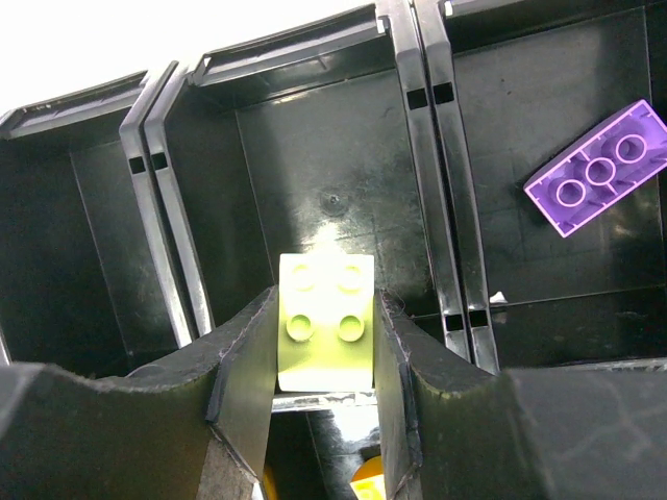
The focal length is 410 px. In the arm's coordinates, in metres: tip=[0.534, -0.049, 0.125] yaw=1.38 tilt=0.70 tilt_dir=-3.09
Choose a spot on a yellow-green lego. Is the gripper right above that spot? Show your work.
Yellow-green lego: at (326, 318)
Where the gripper would land: (327, 298)
Error right in the image: about 0.003 m
Error up in the image: about -0.003 m
Image right, in the arm's axes = (cos(yaw), sin(yaw)) = (cos(1.38), sin(1.38)) = (0.190, 0.982)
Image up, in the arm's axes = (-sin(yaw), cos(yaw)) = (-0.982, 0.190)
Move = error right * image right + error up * image up = 0.003 * (0.190, 0.982) + (-0.003) * (-0.982, 0.190) = (0.004, 0.002) m
Goal = tip + move = (0.534, -0.049) + (0.004, 0.002) = (0.538, -0.047) m
Length of the move = sqrt(0.004^2 + 0.002^2) = 0.004 m
Lined up (within 0.02 m)? 0.004 < 0.02, so yes
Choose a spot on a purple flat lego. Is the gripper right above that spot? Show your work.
Purple flat lego: at (597, 167)
Where the gripper would land: (327, 298)
Error right in the image: about 0.113 m
Error up in the image: about 0.046 m
Image right, in the arm's axes = (cos(yaw), sin(yaw)) = (cos(1.38), sin(1.38)) = (0.190, 0.982)
Image up, in the arm's axes = (-sin(yaw), cos(yaw)) = (-0.982, 0.190)
Move = error right * image right + error up * image up = 0.113 * (0.190, 0.982) + 0.046 * (-0.982, 0.190) = (-0.024, 0.120) m
Goal = tip + move = (0.534, -0.049) + (-0.024, 0.120) = (0.510, 0.071) m
Length of the move = sqrt((-0.024)^2 + 0.120^2) = 0.122 m
Lined up (within 0.02 m)? 0.122 >= 0.02, so no
